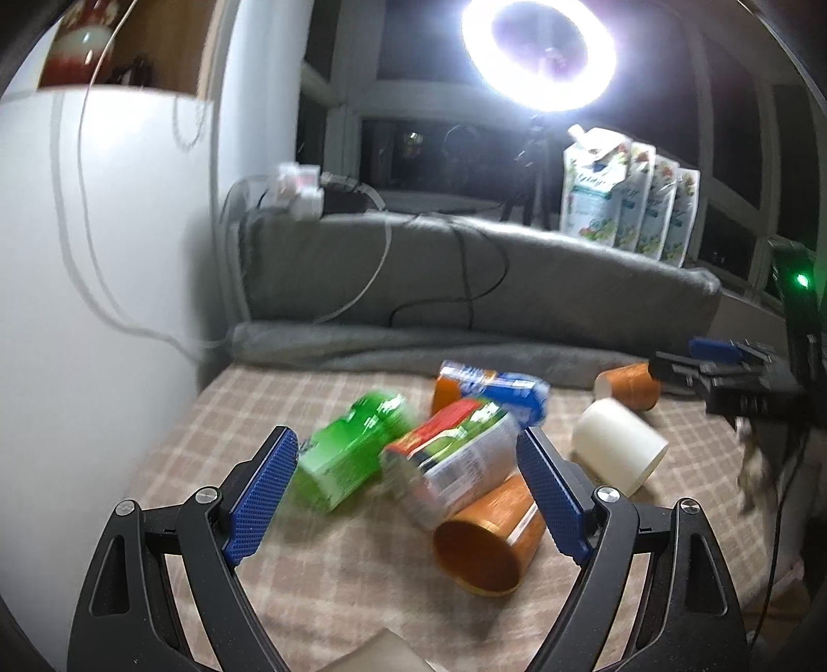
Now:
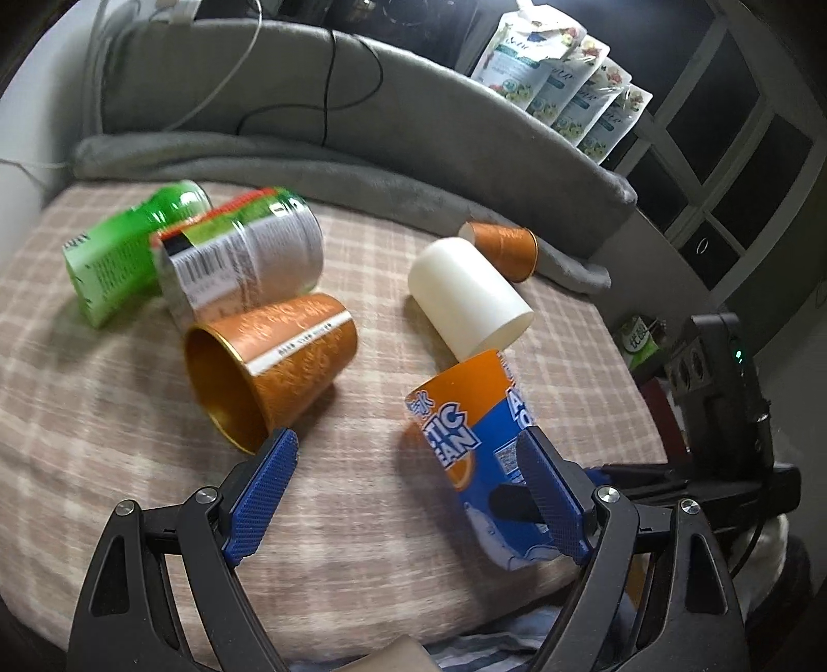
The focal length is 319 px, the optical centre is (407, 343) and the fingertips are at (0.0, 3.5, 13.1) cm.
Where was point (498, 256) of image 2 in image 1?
[630, 395]
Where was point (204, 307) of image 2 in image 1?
[453, 503]
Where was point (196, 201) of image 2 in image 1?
[402, 407]
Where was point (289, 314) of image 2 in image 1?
[516, 497]
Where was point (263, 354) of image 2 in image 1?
[513, 530]
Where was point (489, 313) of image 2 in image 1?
[639, 457]
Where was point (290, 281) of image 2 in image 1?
[505, 472]
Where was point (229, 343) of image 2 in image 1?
[489, 529]
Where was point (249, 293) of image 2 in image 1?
[480, 486]
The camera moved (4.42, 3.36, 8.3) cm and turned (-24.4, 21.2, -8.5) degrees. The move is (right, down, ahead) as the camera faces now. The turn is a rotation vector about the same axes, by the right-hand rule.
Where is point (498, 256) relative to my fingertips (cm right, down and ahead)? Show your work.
Match in image 1: (630, 395)
Lens distortion: too large to triangulate
Estimated depth ~ 33.6 cm
Right of the camera ~ 10.1 cm
Down from the camera ~ -9.7 cm
From the fingertips = (right, down, depth) - fingertips = (10.1, -9.7, 33.6) - (0.0, 3.5, 13.1) = (10.1, -13.2, 20.5) cm
Between the fingers? no
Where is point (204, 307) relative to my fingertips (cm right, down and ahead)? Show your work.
Match in image 1: (453, 503)
Lens distortion: too large to triangulate
Estimated depth ~ 13.5 cm
Right of the camera ~ -10.1 cm
Down from the camera ~ -1.8 cm
From the fingertips = (right, down, depth) - fingertips = (-10.1, -1.8, 13.5) - (0.0, 3.5, 13.1) = (-10.1, -5.3, 0.4) cm
Between the fingers? no
